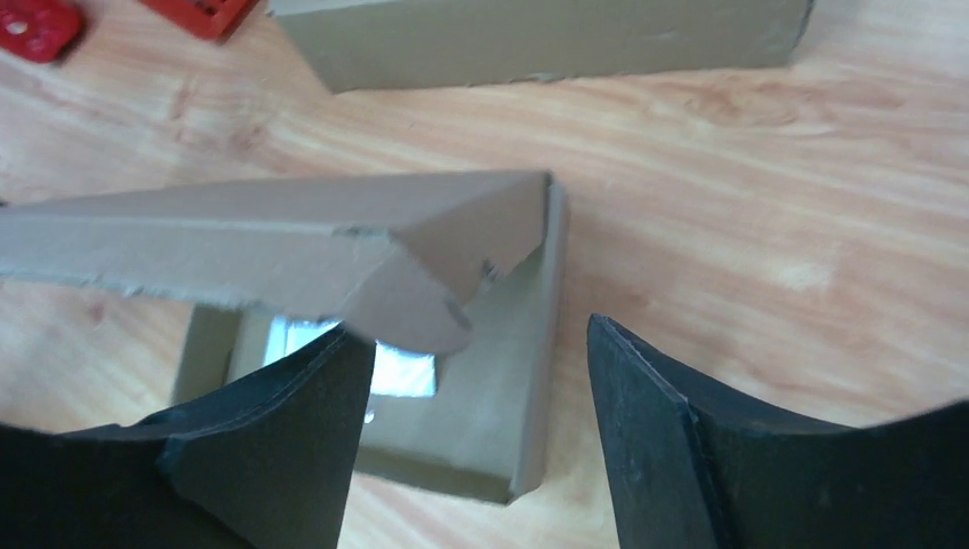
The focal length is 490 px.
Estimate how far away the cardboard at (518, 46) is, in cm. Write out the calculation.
Real size ≈ 25.4 cm
Endpoints: (296, 46), (794, 46)
Size in the image = 794 - 296 = 498 px
Distance = focal length · real size / size in the image = 490 · 25.4 / 498 = 25.0 cm
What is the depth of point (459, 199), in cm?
14.5
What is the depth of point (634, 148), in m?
0.238
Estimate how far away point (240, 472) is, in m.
0.068
